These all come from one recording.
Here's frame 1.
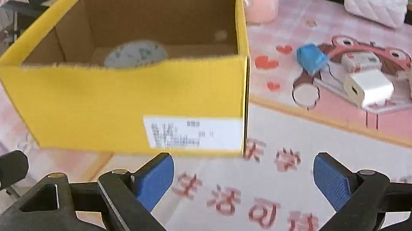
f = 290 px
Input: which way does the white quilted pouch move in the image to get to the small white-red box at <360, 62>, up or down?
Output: down
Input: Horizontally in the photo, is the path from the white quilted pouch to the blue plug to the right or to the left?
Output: left
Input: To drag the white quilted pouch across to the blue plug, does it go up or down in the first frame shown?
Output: down
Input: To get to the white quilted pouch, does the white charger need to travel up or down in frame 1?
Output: up
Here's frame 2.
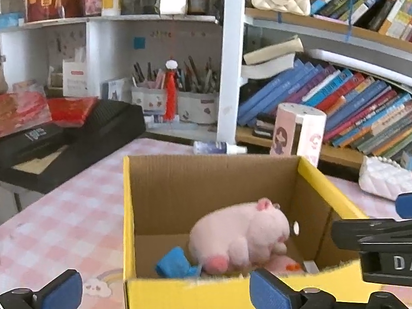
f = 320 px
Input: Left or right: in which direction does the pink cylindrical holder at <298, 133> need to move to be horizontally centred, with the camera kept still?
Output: left
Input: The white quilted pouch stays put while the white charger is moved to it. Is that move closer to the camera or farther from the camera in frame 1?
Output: farther
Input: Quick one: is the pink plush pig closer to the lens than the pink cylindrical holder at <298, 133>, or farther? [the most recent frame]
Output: closer
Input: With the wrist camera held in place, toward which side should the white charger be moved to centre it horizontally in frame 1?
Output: left
